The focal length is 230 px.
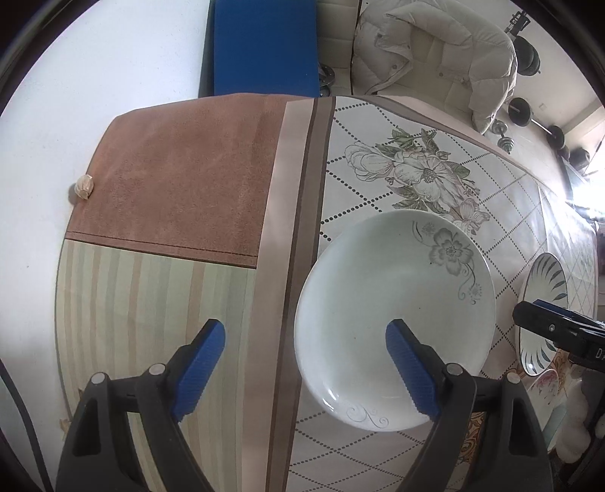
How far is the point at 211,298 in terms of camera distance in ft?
0.701

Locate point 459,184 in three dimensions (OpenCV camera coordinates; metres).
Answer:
(0.198, -0.094, 0.238)

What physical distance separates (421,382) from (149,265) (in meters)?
0.266

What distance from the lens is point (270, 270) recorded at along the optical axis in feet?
0.715

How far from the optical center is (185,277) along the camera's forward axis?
217 mm

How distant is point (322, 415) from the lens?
19.3 centimetres

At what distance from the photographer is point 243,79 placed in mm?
494

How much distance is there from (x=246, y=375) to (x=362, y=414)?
116 millimetres

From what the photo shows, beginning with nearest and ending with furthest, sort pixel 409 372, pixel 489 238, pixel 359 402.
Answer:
pixel 409 372, pixel 359 402, pixel 489 238

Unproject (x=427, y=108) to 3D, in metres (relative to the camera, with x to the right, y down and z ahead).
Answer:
(0.184, -0.224, 0.259)

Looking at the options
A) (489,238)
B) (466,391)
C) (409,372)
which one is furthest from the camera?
(489,238)

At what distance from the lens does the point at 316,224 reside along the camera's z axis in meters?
0.227

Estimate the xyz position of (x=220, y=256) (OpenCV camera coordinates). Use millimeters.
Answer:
(-84, -1, 221)

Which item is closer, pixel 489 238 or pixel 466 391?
pixel 466 391

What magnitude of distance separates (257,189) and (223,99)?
16.4 cm

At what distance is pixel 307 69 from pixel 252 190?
554 millimetres

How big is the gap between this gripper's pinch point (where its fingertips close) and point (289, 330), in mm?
86

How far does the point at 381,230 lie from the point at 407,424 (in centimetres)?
18.7

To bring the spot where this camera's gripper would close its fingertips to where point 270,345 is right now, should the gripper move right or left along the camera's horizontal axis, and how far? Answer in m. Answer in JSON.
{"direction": "left", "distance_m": 0.032}

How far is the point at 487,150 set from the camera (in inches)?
9.93

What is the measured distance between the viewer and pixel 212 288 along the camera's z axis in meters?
0.215

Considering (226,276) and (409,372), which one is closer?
(409,372)

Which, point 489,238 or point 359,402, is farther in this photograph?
point 489,238

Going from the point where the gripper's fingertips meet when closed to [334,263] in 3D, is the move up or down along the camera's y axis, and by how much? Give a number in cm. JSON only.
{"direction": "up", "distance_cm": 2.9}

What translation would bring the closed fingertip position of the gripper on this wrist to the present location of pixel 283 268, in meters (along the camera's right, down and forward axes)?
(-0.019, -0.024, 0.088)

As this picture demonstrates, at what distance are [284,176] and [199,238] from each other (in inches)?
4.36

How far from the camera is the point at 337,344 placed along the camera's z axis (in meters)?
0.207
